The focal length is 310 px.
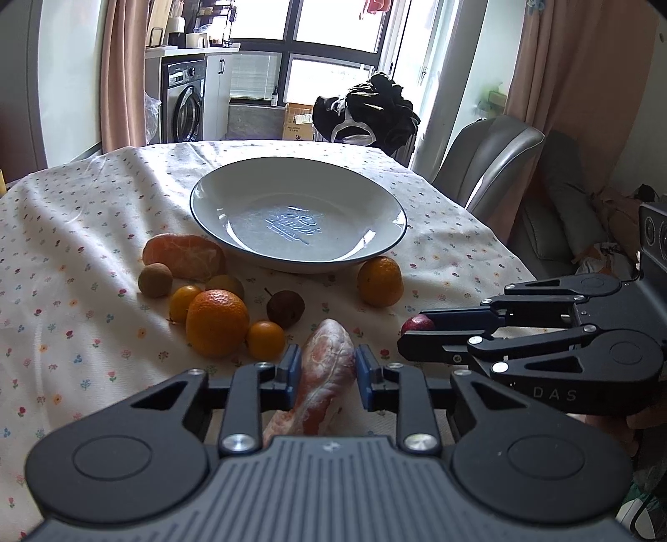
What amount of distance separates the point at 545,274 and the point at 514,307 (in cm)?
118.2

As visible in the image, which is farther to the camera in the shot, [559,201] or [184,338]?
[559,201]

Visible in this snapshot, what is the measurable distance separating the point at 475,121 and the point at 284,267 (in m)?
1.249

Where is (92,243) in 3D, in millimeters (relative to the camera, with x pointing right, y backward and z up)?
(-220, -224, 33)

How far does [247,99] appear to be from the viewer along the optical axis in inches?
95.54

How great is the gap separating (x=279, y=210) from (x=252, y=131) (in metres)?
2.630

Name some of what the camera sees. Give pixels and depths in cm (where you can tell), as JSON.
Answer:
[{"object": "dark brown fruit", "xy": [286, 309], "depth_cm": 20.5}, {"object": "peeled citrus segment", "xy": [327, 367]}, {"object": "plate", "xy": [234, 184], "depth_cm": 31.1}]

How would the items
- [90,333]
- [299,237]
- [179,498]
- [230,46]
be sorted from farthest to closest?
[230,46] → [299,237] → [90,333] → [179,498]

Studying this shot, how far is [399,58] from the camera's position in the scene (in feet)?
5.670

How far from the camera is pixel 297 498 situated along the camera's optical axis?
42mm

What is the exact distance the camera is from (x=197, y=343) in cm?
16.6

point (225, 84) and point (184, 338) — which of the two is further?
point (225, 84)

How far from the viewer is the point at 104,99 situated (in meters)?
0.765

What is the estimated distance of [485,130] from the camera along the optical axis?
3.409ft

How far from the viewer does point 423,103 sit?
1.329 meters

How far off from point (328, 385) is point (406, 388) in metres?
0.049

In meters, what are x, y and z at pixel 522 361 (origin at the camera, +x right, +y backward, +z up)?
(0.082, -0.110, -0.035)

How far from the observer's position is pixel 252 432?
0.063 meters
